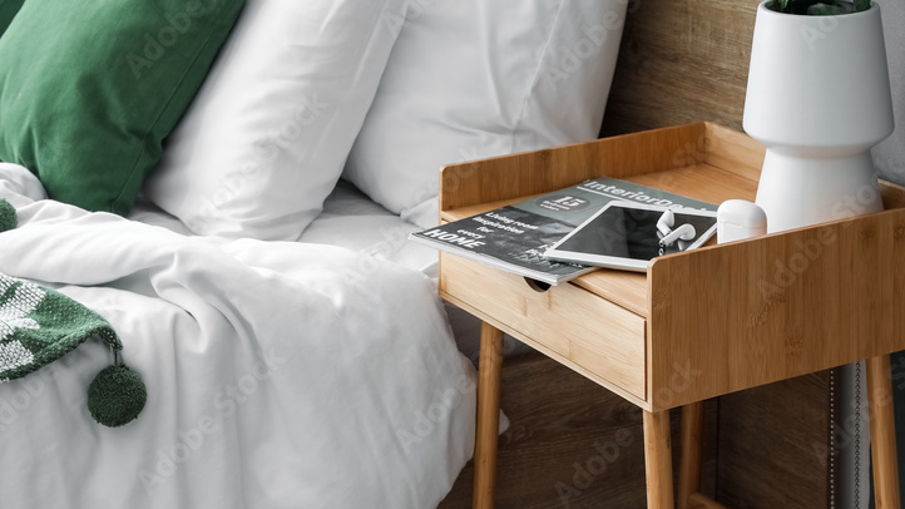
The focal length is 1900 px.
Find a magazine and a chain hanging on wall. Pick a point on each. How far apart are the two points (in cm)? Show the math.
Magazine: pixel (543, 227), depth ~ 193.4 cm
Chain hanging on wall: pixel (831, 500), depth ~ 218.7 cm
Offset in the image plane ~ 46.2 cm
Depth offset = 218.7 - 193.4 = 25.3 cm
Total distance = sqrt(offset in the image plane**2 + depth offset**2) = sqrt(46.2**2 + 25.3**2) = 52.7 cm
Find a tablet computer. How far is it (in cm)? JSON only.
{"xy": [633, 236], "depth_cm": 186.6}
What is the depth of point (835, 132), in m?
1.78
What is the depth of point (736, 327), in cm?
178.5
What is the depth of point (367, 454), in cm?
201.6
